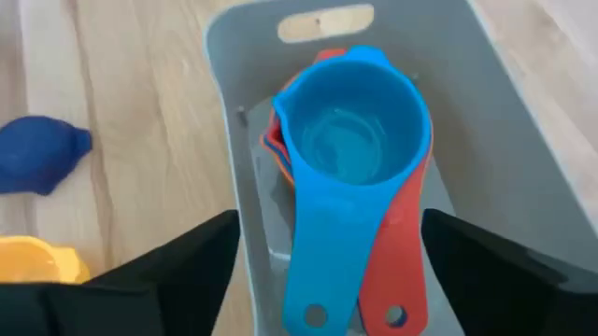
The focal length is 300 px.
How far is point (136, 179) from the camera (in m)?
0.20
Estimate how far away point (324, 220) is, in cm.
12.4
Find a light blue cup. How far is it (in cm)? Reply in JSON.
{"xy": [351, 111], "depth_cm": 15.9}
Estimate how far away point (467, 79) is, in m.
0.17
